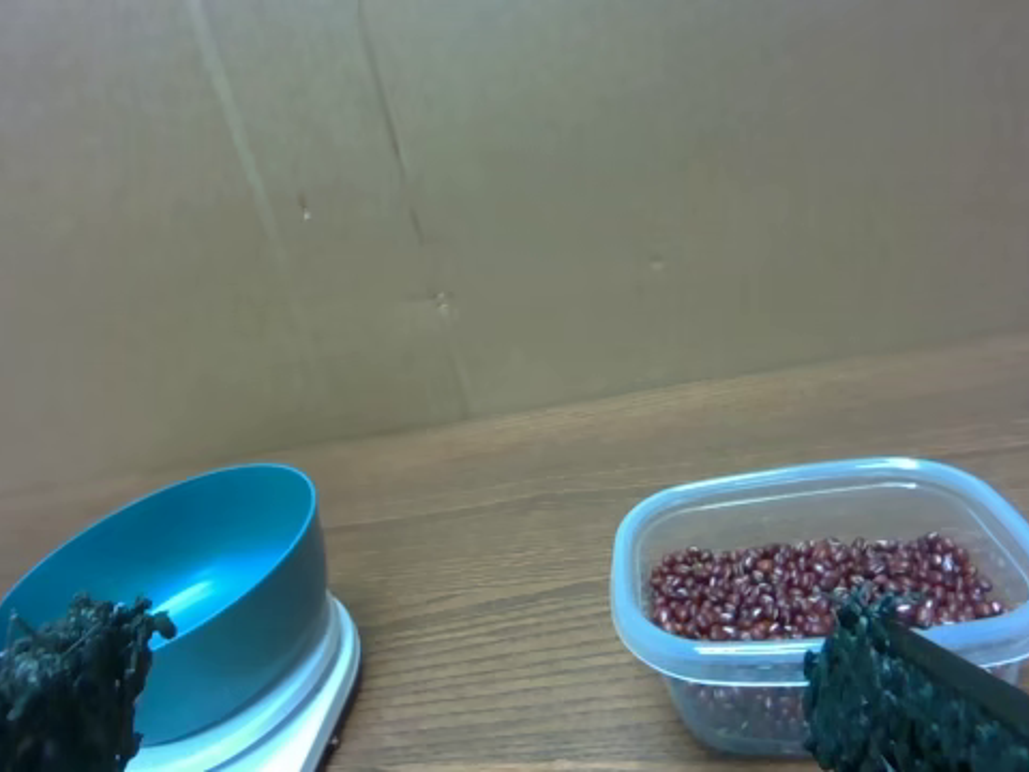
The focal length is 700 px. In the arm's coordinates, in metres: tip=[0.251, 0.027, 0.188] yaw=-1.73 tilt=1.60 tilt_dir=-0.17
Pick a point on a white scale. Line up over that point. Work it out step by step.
White scale: pixel (277, 736)
Where the gripper would land: below the picture
Error right in the picture ≈ -0.147 m
Error up in the picture ≈ 0.162 m
Picture right, in the arm's axes = (cos(yaw), sin(yaw)) = (cos(-1.73), sin(-1.73)) = (-0.159, -0.987)
Picture up, in the arm's axes = (-sin(yaw), cos(yaw)) = (0.987, -0.159)
Move = error right × picture right + error up × picture up = -0.147 × (-0.159, -0.987) + 0.162 × (0.987, -0.159) = (0.183, 0.119) m
Target = tip + move = (0.251, 0.027) + (0.183, 0.119) = (0.434, 0.146) m
Distance to move = √(0.183² + 0.119²) = 0.218 m
Lined up before the move (within 0.02 m)? 0.218 ≥ 0.02, so no
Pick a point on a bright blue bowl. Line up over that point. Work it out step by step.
Bright blue bowl: pixel (211, 547)
Where the gripper would land: below the picture
Error right in the picture ≈ -0.213 m
Error up in the picture ≈ 0.281 m
Picture right, in the arm's axes = (cos(yaw), sin(yaw)) = (cos(-1.73), sin(-1.73)) = (-0.159, -0.987)
Picture up, in the arm's axes = (-sin(yaw), cos(yaw)) = (0.987, -0.159)
Move = error right × picture right + error up × picture up = -0.213 × (-0.159, -0.987) + 0.281 × (0.987, -0.159) = (0.311, 0.166) m
Target = tip + move = (0.251, 0.027) + (0.311, 0.166) = (0.562, 0.193) m
Distance to move = √(0.311² + 0.166²) = 0.353 m
Lined up before the move (within 0.02 m)? 0.353 ≥ 0.02, so no
